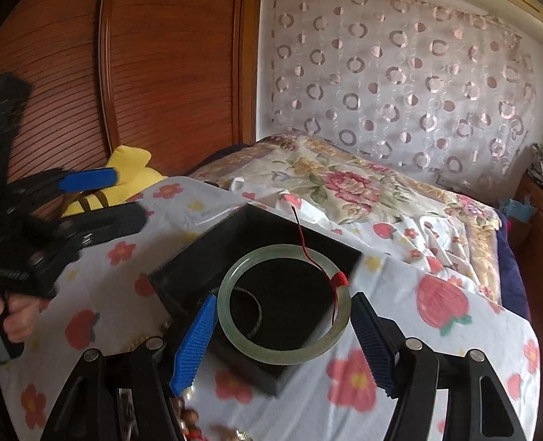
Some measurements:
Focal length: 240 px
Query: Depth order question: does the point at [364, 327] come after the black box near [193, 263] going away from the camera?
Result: nope
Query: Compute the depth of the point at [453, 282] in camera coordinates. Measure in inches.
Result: Maybe 17.5 in.
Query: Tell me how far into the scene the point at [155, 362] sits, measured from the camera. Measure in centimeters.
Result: Somewhere near 6.2 cm.
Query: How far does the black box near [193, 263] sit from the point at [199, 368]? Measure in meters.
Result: 0.093 m
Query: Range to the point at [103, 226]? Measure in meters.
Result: The depth is 0.100 m.
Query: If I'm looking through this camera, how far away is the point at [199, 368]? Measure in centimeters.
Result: Approximately 15.9 cm.
